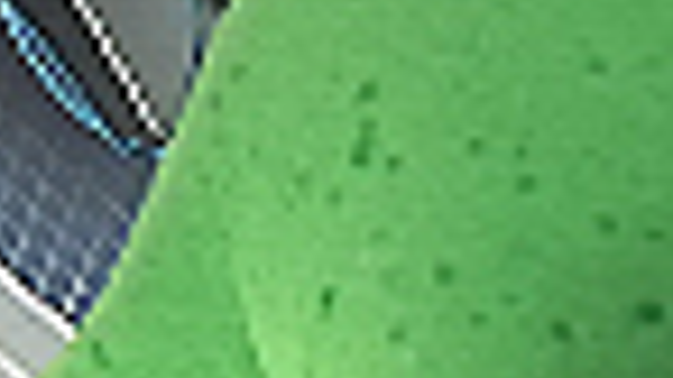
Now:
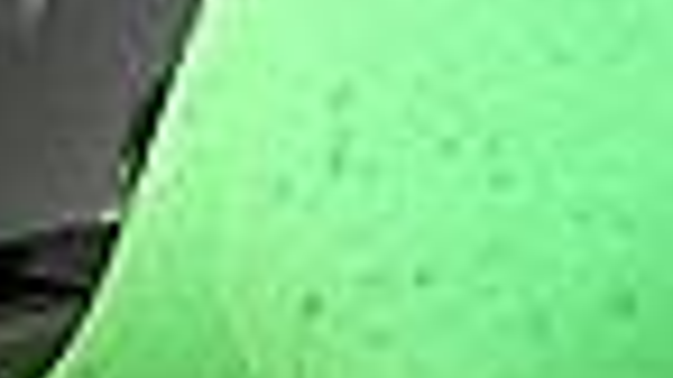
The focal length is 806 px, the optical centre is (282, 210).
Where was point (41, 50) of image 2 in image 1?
out of view
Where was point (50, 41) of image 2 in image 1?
out of view
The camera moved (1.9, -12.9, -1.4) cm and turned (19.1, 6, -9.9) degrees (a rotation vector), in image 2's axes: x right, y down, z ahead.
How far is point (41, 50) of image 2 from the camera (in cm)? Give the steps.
Match in image 1: out of view, so can't triangulate
Depth ≈ 54.7 cm
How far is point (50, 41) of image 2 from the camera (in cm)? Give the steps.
Match in image 1: out of view, so can't triangulate
Depth ≈ 54.5 cm
